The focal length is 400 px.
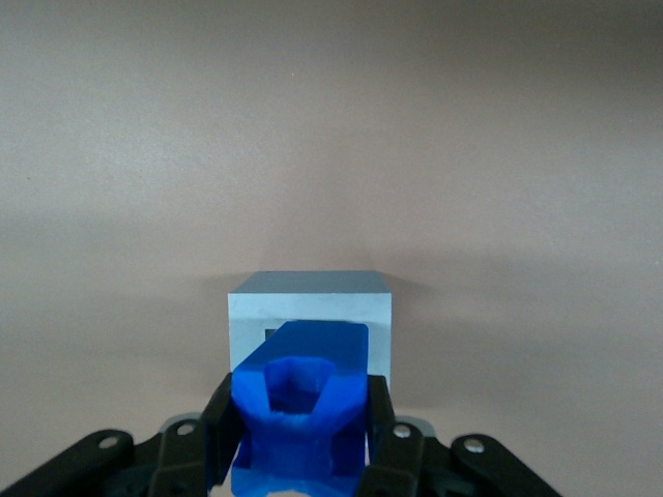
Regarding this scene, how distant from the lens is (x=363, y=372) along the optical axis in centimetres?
13.2

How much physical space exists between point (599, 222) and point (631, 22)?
0.14 m

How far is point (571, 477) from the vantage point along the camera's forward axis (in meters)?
0.31

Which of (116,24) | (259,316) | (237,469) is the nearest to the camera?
(237,469)

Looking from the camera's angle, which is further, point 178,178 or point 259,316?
point 178,178

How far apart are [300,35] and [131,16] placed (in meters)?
0.12

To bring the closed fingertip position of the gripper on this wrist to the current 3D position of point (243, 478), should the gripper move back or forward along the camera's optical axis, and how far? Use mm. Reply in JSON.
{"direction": "back", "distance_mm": 36}

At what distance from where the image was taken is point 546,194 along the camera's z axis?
0.29m

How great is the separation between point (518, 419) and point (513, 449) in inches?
0.98

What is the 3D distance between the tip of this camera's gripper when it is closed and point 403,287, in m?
0.16

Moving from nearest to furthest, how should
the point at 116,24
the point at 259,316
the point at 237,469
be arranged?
the point at 237,469
the point at 259,316
the point at 116,24

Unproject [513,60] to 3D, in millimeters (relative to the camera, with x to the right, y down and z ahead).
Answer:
(125, -133, 279)

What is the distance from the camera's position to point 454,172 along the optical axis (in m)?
0.29

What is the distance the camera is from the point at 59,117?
28.4 cm

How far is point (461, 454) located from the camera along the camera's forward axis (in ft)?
0.33

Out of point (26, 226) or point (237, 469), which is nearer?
point (237, 469)

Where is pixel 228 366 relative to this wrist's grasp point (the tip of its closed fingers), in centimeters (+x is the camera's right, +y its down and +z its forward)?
(-7.2, 3.6, 14.7)

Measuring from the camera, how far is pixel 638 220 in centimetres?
29.2

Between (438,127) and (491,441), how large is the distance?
0.752 ft

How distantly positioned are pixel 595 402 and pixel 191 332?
0.32m

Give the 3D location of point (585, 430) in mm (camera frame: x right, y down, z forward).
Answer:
(194, 141, 308)

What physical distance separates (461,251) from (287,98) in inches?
6.57

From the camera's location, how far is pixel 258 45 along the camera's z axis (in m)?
0.28

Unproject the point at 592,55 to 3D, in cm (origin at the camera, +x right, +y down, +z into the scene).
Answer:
(18.0, -13.7, 27.8)

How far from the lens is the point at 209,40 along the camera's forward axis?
0.910ft

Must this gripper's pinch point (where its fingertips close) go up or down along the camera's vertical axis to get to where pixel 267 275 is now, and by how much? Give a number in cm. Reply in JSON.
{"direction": "up", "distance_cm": 3.5}
